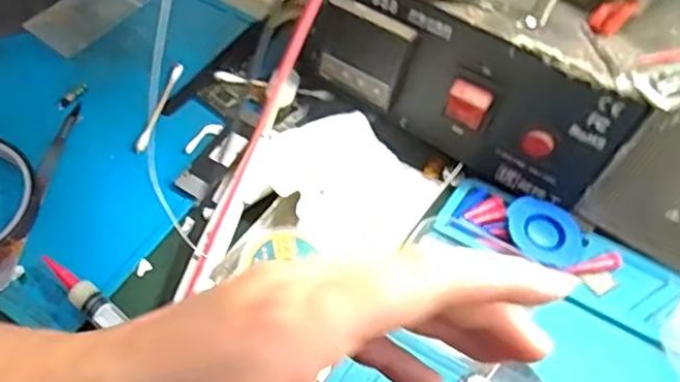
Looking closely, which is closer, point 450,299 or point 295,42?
point 450,299

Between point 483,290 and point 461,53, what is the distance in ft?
0.524

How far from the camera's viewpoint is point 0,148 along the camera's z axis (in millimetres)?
321

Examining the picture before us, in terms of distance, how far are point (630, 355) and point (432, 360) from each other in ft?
0.289

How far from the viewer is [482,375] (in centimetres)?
29.3

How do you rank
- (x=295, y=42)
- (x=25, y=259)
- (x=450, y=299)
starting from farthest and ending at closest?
(x=25, y=259) > (x=295, y=42) > (x=450, y=299)

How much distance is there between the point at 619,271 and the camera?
339mm

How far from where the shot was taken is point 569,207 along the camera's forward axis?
1.140 feet

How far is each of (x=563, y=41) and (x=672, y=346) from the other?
0.466 ft

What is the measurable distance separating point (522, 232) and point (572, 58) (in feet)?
0.265

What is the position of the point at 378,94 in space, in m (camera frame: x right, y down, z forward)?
(0.016, -0.049, 0.352)

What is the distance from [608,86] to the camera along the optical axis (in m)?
0.296

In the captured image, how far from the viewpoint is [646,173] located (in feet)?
1.062

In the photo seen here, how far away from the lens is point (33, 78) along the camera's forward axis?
364 millimetres

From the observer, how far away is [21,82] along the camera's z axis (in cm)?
36.0

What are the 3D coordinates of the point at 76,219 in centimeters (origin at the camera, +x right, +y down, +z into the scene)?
(-13.8, 1.4, 31.0)

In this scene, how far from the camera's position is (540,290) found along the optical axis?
0.205m

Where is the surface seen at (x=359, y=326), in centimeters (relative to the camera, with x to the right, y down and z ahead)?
(0.4, 3.8, 18.0)

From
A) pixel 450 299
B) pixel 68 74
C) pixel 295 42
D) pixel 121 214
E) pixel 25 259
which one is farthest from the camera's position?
pixel 68 74

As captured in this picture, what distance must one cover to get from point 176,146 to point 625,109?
209mm

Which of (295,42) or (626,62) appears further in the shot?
(626,62)

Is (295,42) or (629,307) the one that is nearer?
(295,42)

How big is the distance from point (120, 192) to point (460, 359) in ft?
0.623
